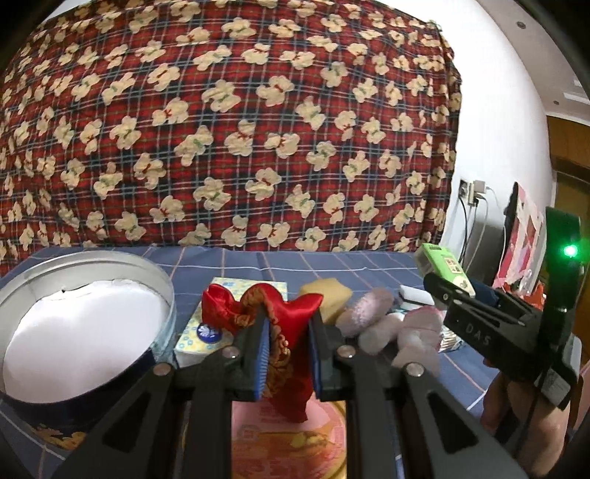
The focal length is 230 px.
Who's farther from the camera here, the point at x=282, y=425 or the point at x=247, y=383? Answer: Depth comparison of the point at x=282, y=425 and the point at x=247, y=383: the farther is the point at x=282, y=425.
Who's farther from the camera here, the point at x=127, y=99 or the point at x=107, y=326? Answer: Depth comparison of the point at x=127, y=99 and the point at x=107, y=326: the farther is the point at x=127, y=99.
Who's farther from the camera here, the point at x=130, y=297 or the point at x=375, y=170? Answer: Depth comparison of the point at x=130, y=297 and the point at x=375, y=170: the farther is the point at x=375, y=170.
Estimate the camera's range to the point at x=335, y=174. (Unit: cm) Answer: Looking through the camera, the point at x=335, y=174 is about 51.6 centimetres away.
